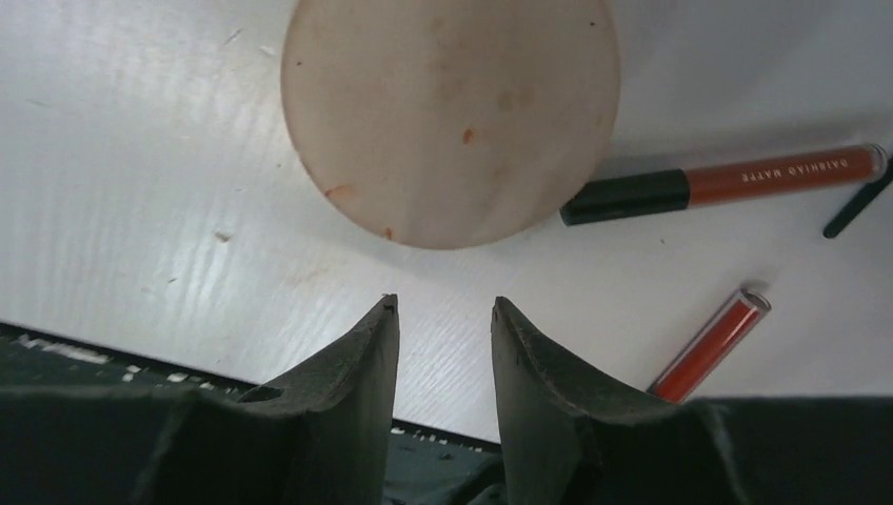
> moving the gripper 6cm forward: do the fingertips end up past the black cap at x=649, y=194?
Yes
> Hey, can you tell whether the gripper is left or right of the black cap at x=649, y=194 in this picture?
Left
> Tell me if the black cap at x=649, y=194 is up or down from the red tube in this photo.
Up
